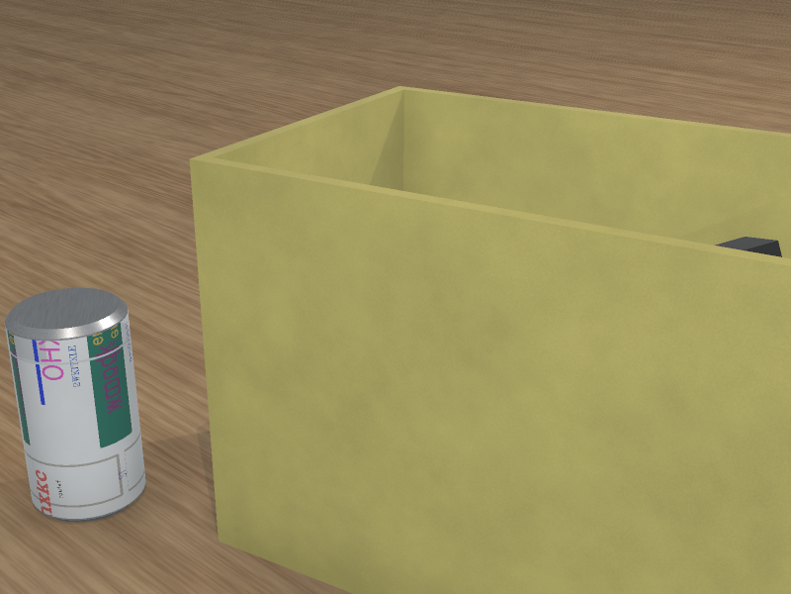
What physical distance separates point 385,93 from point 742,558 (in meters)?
0.35

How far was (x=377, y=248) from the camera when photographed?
46.7 centimetres

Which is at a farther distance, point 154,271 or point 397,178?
point 154,271

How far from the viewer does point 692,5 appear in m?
2.67

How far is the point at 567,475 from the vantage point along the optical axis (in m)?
0.46

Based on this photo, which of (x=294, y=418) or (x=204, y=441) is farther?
(x=204, y=441)

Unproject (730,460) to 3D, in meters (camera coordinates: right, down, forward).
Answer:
(0.131, 0.064, 0.414)

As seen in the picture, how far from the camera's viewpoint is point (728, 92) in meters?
1.70

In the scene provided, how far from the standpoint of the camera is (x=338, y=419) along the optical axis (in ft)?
1.68

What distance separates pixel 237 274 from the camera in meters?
0.52

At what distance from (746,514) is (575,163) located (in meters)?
0.26

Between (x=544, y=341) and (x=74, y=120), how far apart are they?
1.23 metres

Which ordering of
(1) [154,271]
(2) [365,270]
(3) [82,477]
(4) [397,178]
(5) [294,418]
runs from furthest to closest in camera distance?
(1) [154,271]
(4) [397,178]
(3) [82,477]
(5) [294,418]
(2) [365,270]

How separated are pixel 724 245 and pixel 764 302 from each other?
158 mm

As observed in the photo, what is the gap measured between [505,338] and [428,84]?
1.36 metres

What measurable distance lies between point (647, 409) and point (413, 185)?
0.952 ft

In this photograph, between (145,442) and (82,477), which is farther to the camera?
(145,442)

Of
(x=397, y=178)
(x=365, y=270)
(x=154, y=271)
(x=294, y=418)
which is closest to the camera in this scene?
(x=365, y=270)

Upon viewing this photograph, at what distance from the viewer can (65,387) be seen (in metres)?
0.57

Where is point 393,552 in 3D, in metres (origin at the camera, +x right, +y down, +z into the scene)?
(-0.001, 0.127, 0.525)

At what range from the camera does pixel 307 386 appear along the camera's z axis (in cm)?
51.7

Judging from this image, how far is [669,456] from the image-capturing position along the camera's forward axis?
1.401 feet

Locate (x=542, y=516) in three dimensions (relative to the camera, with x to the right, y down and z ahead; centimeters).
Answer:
(6.5, 9.8, 47.0)
